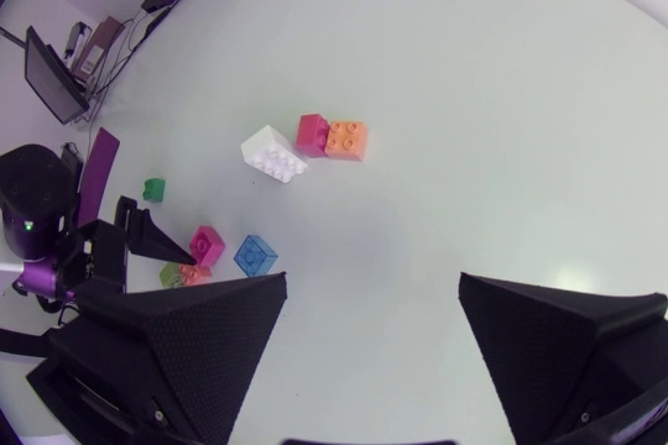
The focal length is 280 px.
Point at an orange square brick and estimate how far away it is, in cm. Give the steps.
Pixel: (346, 137)
Edge pixels: (326, 138), (365, 141)
Size in pixels = sqrt((365 - 326)^2 + (141 - 138)^2) = 39 px
Real size ≈ 3.4 cm
Depth = focal length * real size / size in pixels = 280 * 3.4 / 39 = 24.4 cm
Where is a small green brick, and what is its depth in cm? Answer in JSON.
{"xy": [155, 184], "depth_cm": 30.3}
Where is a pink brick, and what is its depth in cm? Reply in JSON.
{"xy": [207, 246], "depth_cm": 25.5}
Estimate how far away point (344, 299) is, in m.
0.23
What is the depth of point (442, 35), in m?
0.26
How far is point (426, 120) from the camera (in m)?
0.25
